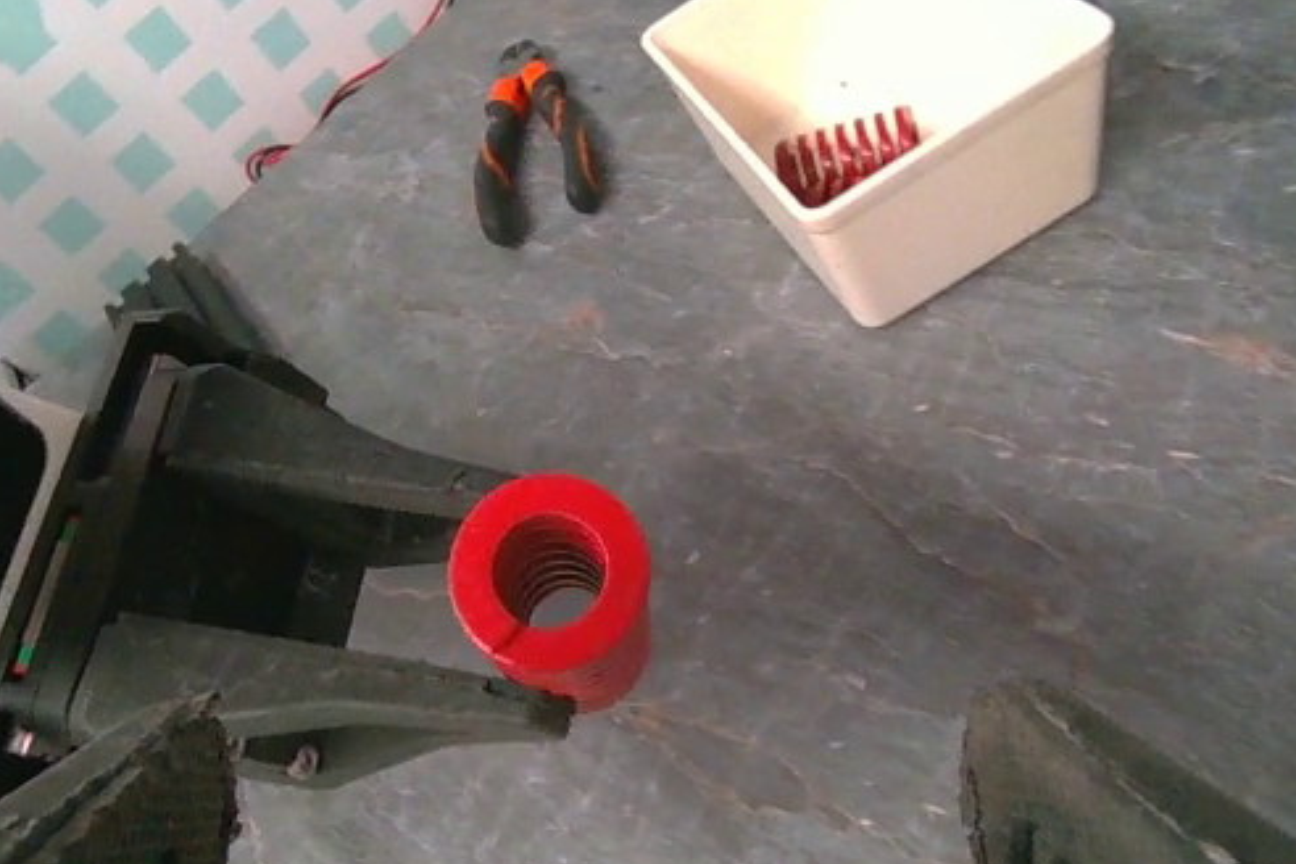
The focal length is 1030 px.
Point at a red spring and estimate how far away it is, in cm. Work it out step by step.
Location: (546, 533)
Edges: (451, 592), (646, 592)
Apparent size = 646 − 451 = 195 px
True size ≈ 2.9 cm
Depth = focal length × true size ÷ apparent size = 1030 × 2.9 ÷ 195 = 15.3 cm
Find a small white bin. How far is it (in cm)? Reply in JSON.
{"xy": [878, 11], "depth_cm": 41.1}
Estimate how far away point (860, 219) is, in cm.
31.2
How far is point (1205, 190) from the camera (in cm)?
33.3
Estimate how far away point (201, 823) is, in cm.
9.0
